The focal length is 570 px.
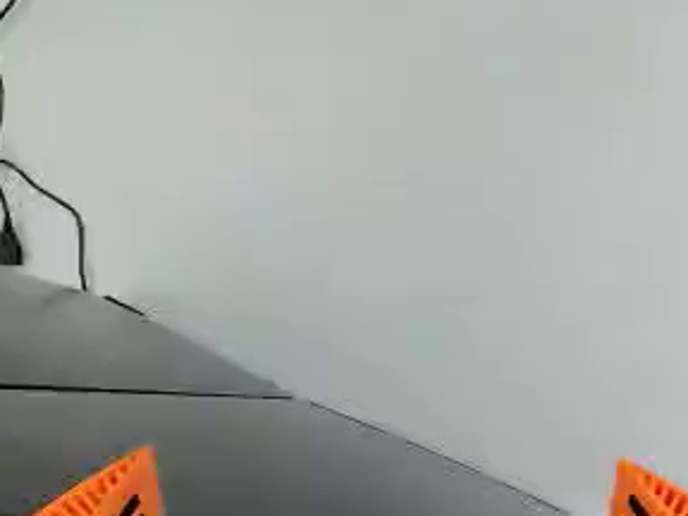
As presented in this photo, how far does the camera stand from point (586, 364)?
86.8 centimetres

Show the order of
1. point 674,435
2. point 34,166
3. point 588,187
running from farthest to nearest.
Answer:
point 34,166 > point 588,187 > point 674,435

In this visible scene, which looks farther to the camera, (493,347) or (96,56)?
(96,56)

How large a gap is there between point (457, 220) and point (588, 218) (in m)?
0.215

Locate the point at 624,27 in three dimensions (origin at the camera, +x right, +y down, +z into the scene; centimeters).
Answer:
(48.2, -38.9, 100.8)

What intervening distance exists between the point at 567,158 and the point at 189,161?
2.195 ft

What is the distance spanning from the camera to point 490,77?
1032 millimetres

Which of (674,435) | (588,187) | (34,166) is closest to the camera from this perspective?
(674,435)

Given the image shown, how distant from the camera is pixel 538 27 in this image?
3.408 feet

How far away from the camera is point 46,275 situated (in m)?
1.106

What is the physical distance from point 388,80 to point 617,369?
25.02 inches

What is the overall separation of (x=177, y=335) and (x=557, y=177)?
0.681 m

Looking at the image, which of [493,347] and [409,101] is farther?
[409,101]

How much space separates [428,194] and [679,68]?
0.467 meters

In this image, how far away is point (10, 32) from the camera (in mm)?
1264

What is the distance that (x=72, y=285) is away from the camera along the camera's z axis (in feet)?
3.583

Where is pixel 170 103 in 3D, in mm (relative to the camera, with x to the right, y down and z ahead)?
(-318, -278, 1148)

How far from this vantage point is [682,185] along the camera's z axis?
3.001 feet

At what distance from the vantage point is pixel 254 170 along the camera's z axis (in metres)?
1.079

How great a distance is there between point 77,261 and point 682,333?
105.5 centimetres

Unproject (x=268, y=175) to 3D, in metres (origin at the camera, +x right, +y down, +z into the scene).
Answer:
(-0.131, -0.140, 1.071)

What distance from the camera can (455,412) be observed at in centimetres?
89.0

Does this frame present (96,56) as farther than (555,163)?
Yes
